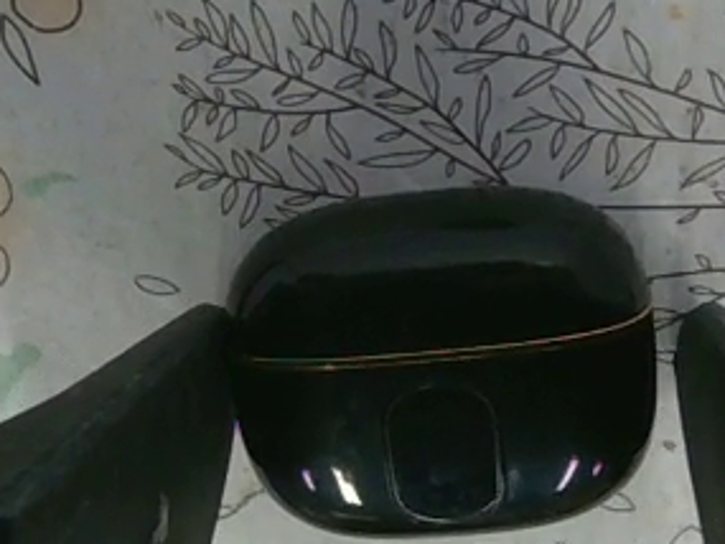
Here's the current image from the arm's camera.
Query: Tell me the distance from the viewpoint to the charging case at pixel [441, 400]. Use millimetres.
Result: 132
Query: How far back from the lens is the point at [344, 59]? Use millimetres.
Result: 141
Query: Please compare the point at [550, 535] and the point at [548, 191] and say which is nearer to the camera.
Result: point at [548, 191]
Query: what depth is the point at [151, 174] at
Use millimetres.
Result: 149
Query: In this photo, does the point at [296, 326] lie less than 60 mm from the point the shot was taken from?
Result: no
